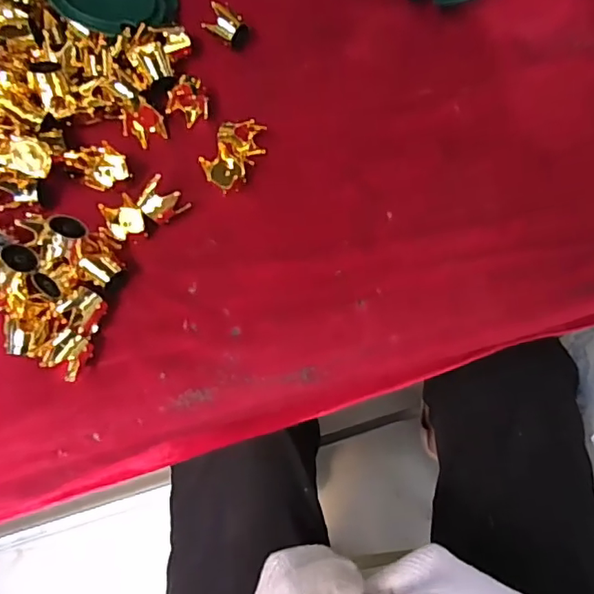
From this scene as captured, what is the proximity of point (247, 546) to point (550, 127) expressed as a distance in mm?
375

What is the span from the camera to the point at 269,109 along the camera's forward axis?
39.7 centimetres

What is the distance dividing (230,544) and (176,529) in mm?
67

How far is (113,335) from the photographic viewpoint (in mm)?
350

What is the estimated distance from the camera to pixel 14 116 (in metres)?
0.385

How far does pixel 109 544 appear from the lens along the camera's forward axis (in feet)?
3.578

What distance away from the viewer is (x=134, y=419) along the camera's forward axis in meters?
0.336

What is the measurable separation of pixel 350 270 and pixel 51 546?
102.5cm

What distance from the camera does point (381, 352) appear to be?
0.331 meters

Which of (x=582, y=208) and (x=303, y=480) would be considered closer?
(x=582, y=208)

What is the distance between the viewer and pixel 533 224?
0.330 meters

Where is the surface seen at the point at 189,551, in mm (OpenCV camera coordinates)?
(-82, 199, 404)

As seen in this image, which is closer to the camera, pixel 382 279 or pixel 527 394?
pixel 382 279

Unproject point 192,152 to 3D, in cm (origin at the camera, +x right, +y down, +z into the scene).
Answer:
(-7.2, -10.3, 39.4)

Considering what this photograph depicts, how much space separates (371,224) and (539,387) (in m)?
0.192

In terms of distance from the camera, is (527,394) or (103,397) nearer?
(103,397)

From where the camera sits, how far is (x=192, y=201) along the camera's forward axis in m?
0.373

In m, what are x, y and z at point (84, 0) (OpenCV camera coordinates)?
(-0.145, -0.206, 0.403)

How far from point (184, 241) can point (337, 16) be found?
21.7 cm

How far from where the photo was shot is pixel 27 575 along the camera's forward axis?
3.420 feet
